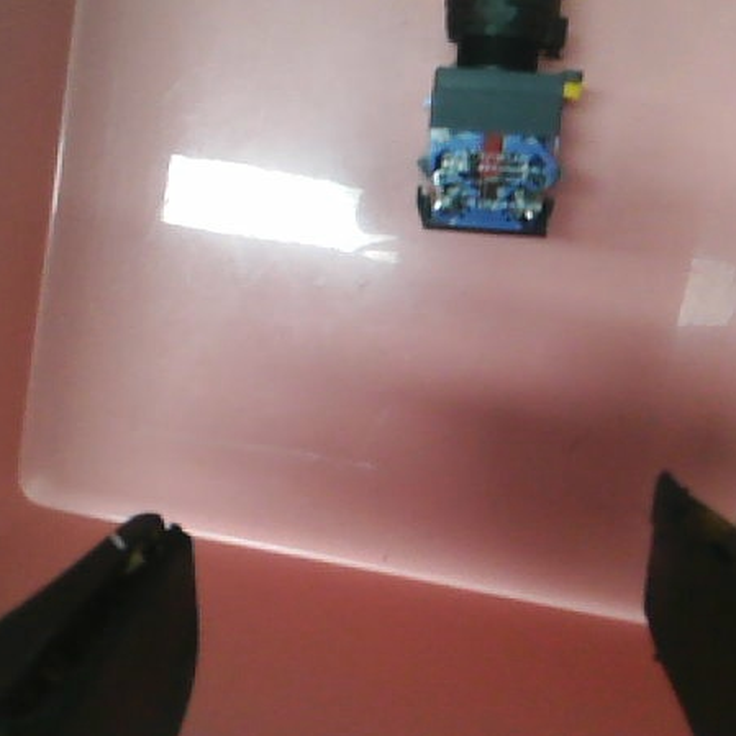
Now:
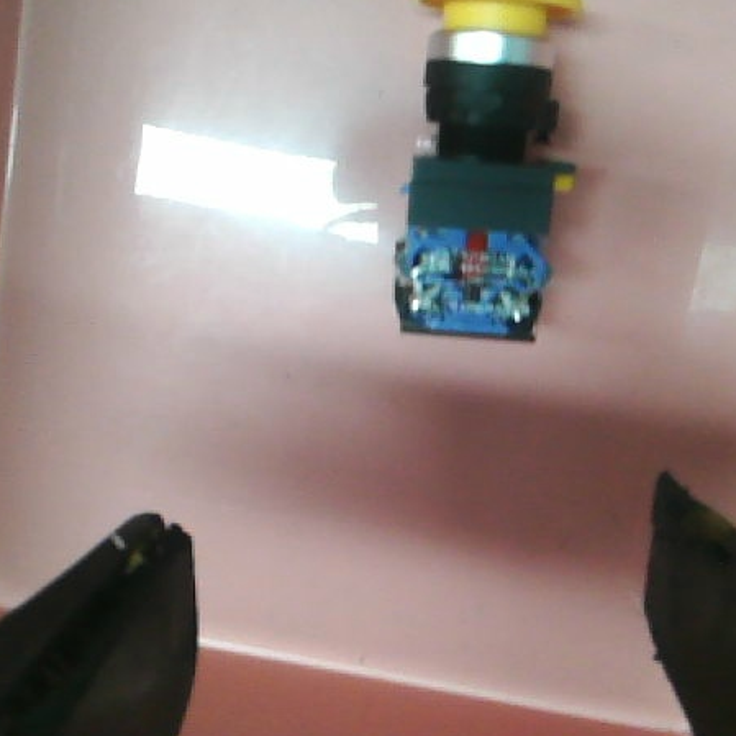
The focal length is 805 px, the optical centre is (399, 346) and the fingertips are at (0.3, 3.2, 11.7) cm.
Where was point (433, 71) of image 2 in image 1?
out of view
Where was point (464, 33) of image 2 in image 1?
out of view
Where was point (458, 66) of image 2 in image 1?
out of view
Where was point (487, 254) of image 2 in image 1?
[503, 155]
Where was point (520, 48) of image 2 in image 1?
out of view
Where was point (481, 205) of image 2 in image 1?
[497, 109]
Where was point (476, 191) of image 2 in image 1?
[493, 96]
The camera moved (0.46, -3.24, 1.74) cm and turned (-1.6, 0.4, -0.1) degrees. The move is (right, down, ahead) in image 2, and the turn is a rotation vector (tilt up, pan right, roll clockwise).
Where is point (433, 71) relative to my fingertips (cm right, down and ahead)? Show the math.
Same point in image 1: out of view, so can't triangulate
Estimated depth ≈ 18.0 cm
Right of the camera = (x - centre x) * depth / focal length = (433 - 399) * 18.0 / 805 = 0.8 cm
Down from the camera = (y - centre y) * depth / focal length = (71 - 346) * 18.0 / 805 = -6.1 cm
From the fingertips = (right, down, depth) - fingertips = (0.8, -6.1, 18.0) - (0.3, 3.2, 11.7) = (0.5, -9.3, 6.3) cm
Is that point where the fingertips would close? no
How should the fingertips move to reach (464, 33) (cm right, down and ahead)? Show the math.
Same point in image 1: out of view, so can't triangulate
Estimated depth ≈ 17.4 cm
Right of the camera = (x - centre x) * depth / focal length = (464 - 399) * 17.4 / 805 = 1.4 cm
Down from the camera = (y - centre y) * depth / focal length = (33 - 346) * 17.4 / 805 = -6.8 cm
From the fingertips = (right, down, depth) - fingertips = (1.4, -6.8, 17.4) - (0.3, 3.2, 11.7) = (1.1, -10.0, 5.7) cm
Is that point where the fingertips would close? no
